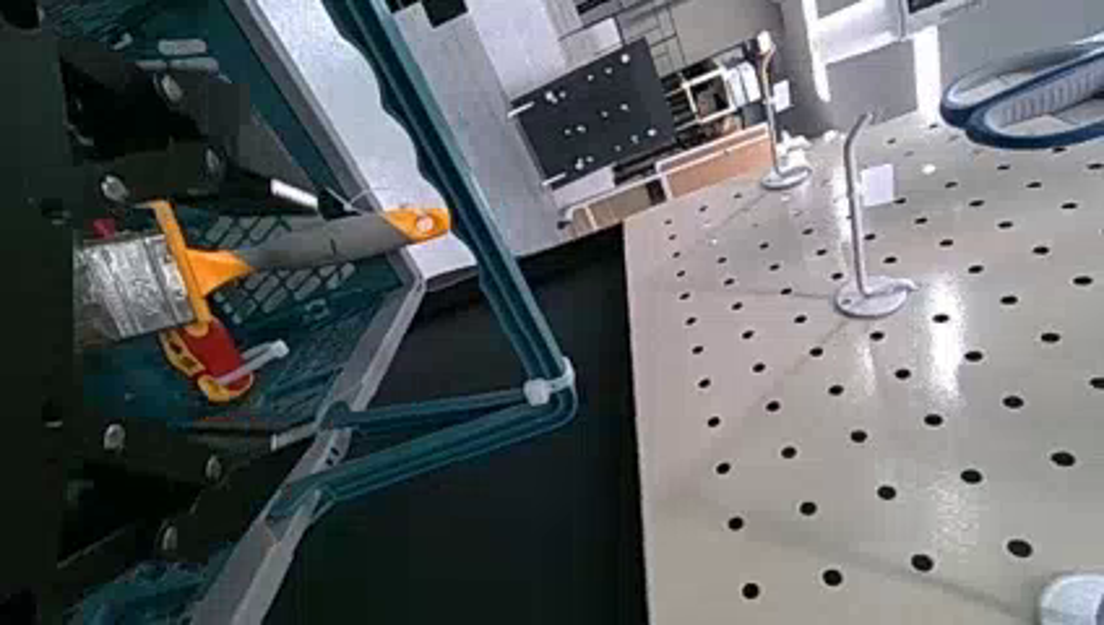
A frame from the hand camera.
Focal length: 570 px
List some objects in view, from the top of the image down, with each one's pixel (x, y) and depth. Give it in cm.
- metal peg hook: [782, 175]; 44.2 cm
- metal peg hook: [868, 295]; 29.6 cm
- white pegboard: [938, 459]; 21.5 cm
- teal plastic crate: [256, 529]; 20.6 cm

